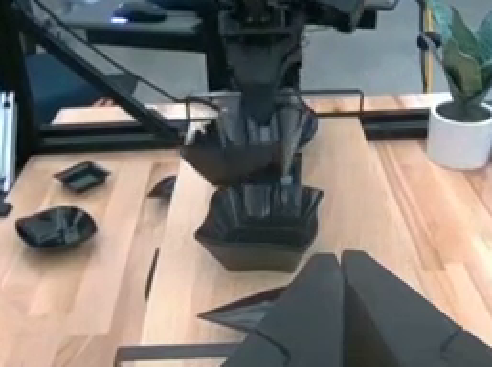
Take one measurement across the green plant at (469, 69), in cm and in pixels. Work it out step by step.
Actual span: about 14.5 cm
Edges: (457, 121), (481, 22)
Span in pixels = sqrt((481 - 457)^2 + (121 - 22)^2) = 102 px
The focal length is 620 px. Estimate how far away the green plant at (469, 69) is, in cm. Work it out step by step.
Distance from the camera = focal length * actual span / span in pixels = 620 * 14.5 / 102 = 88.1 cm
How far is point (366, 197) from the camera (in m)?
0.565
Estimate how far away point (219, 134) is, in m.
0.487
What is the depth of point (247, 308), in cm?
41.4
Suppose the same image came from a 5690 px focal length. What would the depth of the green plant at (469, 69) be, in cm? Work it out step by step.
Distance from the camera = focal length * actual span / span in pixels = 5690 * 14.5 / 102 = 808.9 cm
